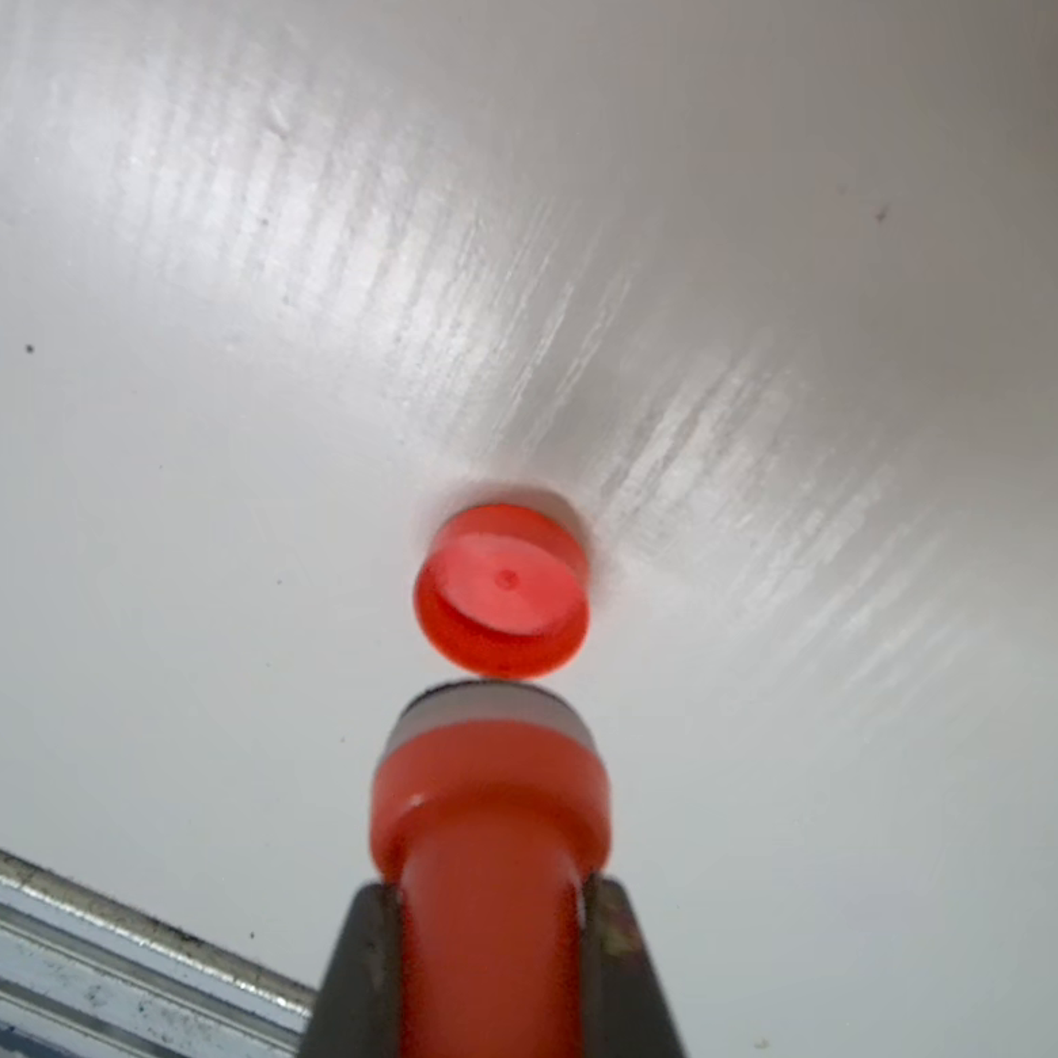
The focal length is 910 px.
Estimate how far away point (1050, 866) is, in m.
0.160
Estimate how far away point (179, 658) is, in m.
0.159
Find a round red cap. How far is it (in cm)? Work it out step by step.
Pixel: (499, 589)
Opposite edges: (415, 591), (585, 591)
Span in the image = 585 - 415 = 170 px
Physical span ≈ 2.6 cm
Distance = focal length * physical span / span in the image = 910 * 2.6 / 170 = 13.9 cm
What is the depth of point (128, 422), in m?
0.138
